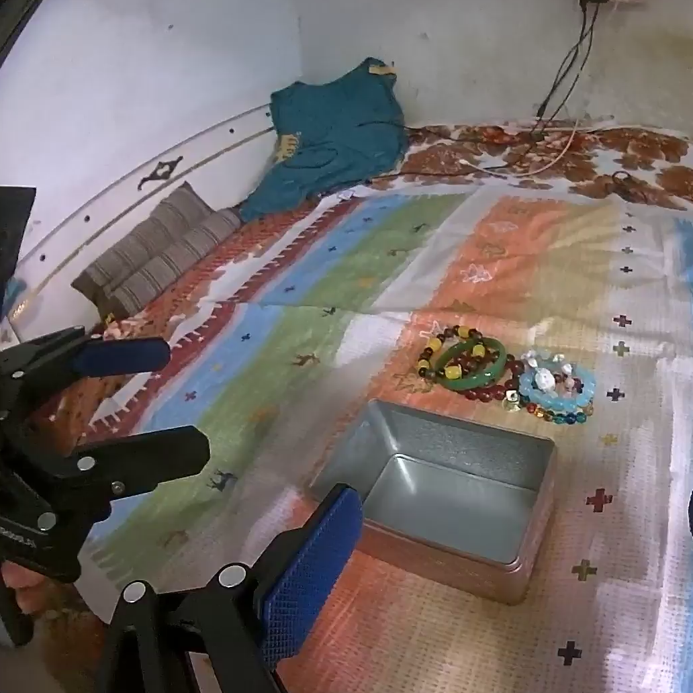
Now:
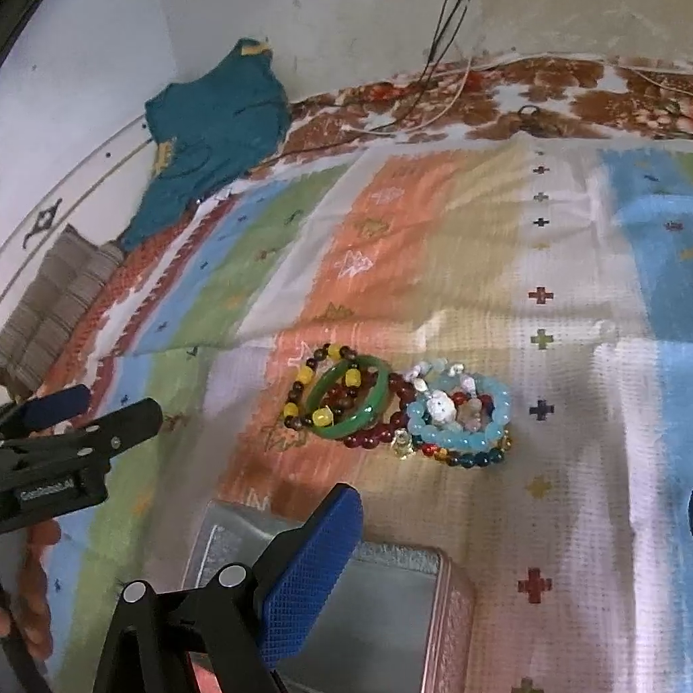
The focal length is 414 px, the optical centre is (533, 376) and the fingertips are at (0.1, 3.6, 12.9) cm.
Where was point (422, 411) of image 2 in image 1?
[531, 380]
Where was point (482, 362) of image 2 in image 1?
[576, 358]
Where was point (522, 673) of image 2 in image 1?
[582, 556]
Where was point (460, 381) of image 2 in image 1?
[560, 365]
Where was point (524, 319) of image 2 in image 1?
[609, 333]
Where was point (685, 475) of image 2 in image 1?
out of view
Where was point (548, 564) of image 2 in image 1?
[610, 487]
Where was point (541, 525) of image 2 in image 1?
[608, 464]
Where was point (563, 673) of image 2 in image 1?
[612, 558]
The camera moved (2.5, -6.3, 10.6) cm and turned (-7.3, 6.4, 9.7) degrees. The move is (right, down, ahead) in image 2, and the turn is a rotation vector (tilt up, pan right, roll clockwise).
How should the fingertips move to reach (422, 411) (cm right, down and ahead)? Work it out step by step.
Match in image 1: (531, 380)
Lens distortion: small
With the camera's turn undone = (531, 380) rotated by (7.3, -6.4, -9.7) degrees = (481, 331)
Shift in y = 331 − 411 = -80 px
Pixels from centre = 331 − 376 = -45 px
Depth = (focal length × move down − pixels from centre × move ahead) ÷ shift = (414 × (-6.3) − (-45) × 10.6) ÷ (-80) = (-2608.2 − (-477)) ÷ (-80) = -2131.2 ÷ (-80) = 26.6 cm
Right of the camera ≈ -7.3 cm
Down from the camera ≈ 2.3 cm
From the fingertips = (right, down, depth) − fingertips = (-7.3, 2.3, 26.6) − (0.1, 3.6, 12.9) = (-7.4, -1.3, 13.7) cm
Between the fingers? no
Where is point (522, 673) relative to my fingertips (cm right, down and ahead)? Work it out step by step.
Match in image 1: (582, 556)
Lens distortion: too large to triangulate
Depth by eye ≈ 16.3 cm
Right of the camera ≈ -0.5 cm
Down from the camera ≈ 14.4 cm
From the fingertips = (right, down, depth) − fingertips = (-0.5, 14.4, 16.3) − (0.1, 3.6, 12.9) = (-0.6, 10.8, 3.4) cm
Between the fingers? no
